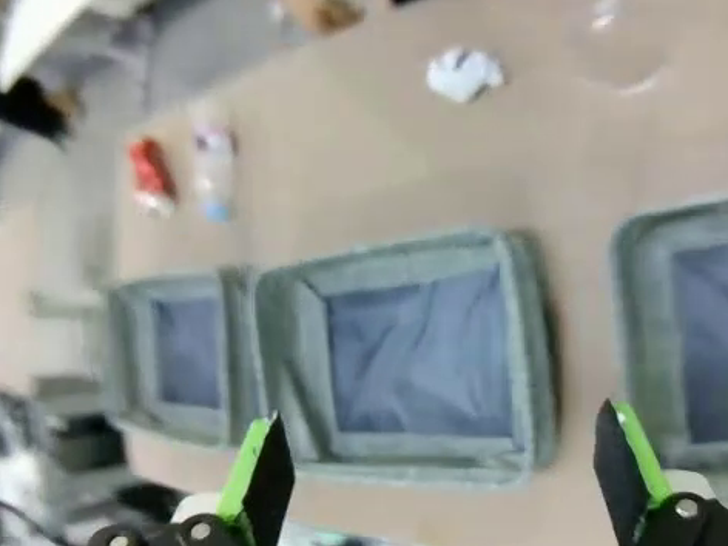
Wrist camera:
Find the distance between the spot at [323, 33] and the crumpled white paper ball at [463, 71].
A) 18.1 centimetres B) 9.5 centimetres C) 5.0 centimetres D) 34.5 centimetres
D
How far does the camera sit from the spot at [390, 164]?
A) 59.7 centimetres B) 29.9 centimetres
A
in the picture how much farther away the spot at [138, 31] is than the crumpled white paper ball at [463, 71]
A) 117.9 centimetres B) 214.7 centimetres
B
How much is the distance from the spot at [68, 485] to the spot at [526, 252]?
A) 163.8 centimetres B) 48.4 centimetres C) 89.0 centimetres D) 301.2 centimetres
A
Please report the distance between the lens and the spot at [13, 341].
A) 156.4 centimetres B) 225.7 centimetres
A
